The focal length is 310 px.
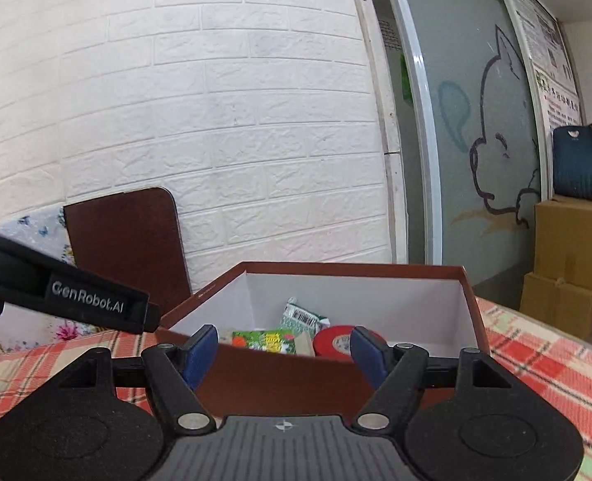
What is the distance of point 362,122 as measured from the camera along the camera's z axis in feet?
2.08

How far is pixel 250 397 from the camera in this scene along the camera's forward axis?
0.718ft

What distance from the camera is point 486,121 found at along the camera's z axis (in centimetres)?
78.1

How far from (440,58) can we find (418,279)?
2.353 ft

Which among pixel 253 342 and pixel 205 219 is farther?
pixel 205 219

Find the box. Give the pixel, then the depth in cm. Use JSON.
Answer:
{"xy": [282, 376], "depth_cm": 19.6}

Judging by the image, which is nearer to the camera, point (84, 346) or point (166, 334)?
point (166, 334)

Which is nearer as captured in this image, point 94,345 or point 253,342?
point 253,342

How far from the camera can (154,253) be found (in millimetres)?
482

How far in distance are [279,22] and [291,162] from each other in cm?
31.7

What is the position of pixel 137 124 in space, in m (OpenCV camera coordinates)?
(-0.275, -0.208, 0.459)

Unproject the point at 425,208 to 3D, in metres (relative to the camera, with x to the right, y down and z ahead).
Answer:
(0.322, -0.083, 0.713)

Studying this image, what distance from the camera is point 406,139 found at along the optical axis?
0.68 metres

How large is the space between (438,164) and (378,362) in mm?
739

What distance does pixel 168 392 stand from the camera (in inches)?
2.47

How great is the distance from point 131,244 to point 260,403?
374 mm

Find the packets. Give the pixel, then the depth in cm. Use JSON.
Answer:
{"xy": [266, 341], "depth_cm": 26.6}

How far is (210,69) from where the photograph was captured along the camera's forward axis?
493 millimetres

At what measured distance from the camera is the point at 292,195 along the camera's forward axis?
0.59 m
